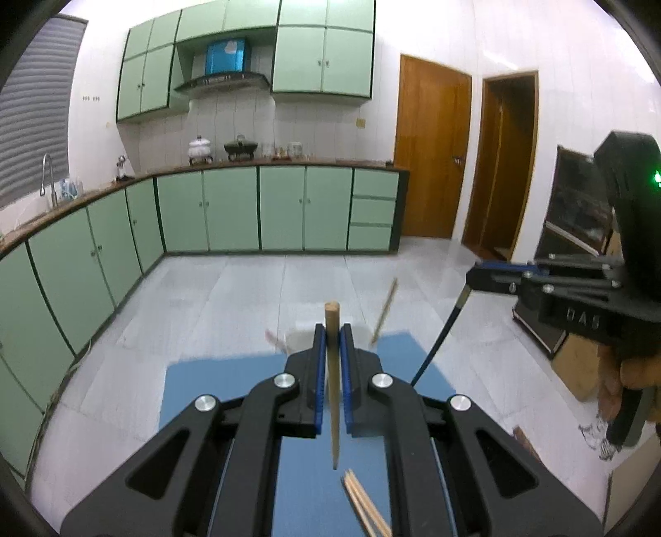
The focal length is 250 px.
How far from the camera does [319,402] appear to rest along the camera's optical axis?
7.1cm

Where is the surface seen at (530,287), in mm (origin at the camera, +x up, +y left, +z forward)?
(-9, -110, 109)

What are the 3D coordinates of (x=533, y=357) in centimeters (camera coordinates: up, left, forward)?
(-52.6, -122.3, 111.7)

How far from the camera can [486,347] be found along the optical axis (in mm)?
1226

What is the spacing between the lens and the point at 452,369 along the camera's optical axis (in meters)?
1.097

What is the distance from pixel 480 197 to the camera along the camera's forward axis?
2.482 meters

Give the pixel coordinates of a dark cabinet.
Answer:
(578, 215)

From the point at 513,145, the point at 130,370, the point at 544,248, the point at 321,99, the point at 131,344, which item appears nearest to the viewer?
the point at 130,370

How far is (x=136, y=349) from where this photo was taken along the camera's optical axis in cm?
101.5

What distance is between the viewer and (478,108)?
2010 millimetres

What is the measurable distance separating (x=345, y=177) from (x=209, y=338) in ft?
4.851

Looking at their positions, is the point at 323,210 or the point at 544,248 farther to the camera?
the point at 323,210

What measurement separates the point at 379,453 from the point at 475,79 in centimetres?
325.0

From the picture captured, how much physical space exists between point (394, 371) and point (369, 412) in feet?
1.541

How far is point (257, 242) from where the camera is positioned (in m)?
2.062

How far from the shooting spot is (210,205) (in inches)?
72.88

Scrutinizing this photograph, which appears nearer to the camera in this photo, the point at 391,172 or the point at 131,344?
the point at 131,344

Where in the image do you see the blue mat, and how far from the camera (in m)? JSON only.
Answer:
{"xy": [200, 378], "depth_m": 0.426}

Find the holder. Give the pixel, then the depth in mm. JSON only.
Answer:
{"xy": [300, 339], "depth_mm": 406}

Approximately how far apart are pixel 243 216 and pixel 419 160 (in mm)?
1844

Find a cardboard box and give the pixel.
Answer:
(578, 368)

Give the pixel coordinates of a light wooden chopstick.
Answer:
[335, 413]
